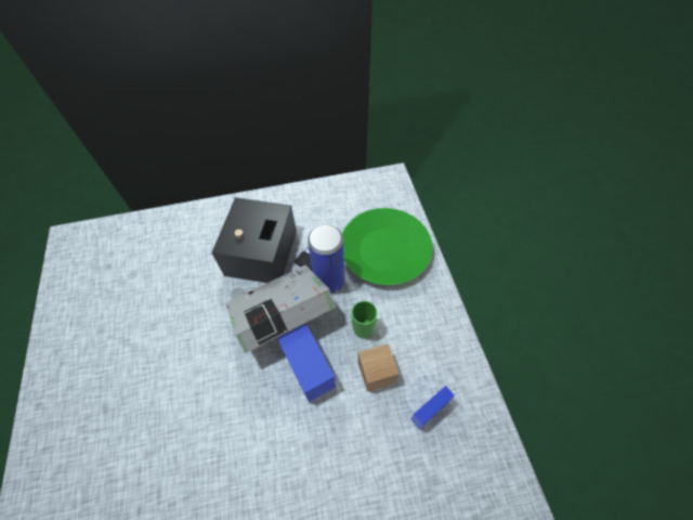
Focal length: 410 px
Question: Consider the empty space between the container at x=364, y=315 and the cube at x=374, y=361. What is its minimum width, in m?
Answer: 0.031

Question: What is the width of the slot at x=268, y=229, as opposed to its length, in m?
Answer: 0.021

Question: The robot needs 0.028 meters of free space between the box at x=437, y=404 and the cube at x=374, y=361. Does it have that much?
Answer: Yes

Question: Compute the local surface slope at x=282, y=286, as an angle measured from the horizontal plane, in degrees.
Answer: 36

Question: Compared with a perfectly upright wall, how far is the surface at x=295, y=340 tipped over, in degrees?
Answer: 90

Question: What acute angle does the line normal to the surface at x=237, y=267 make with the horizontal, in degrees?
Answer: 0

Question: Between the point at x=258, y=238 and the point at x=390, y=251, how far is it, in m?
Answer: 0.235

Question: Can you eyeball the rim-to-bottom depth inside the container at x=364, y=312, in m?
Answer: 0.062

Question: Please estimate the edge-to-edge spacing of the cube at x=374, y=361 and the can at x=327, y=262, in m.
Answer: 0.124

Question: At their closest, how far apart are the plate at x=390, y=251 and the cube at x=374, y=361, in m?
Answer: 0.111

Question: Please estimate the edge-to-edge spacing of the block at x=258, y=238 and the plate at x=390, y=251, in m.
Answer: 0.088

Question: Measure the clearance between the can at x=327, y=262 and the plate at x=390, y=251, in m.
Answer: 0.009

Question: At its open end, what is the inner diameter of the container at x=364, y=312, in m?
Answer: 0.036

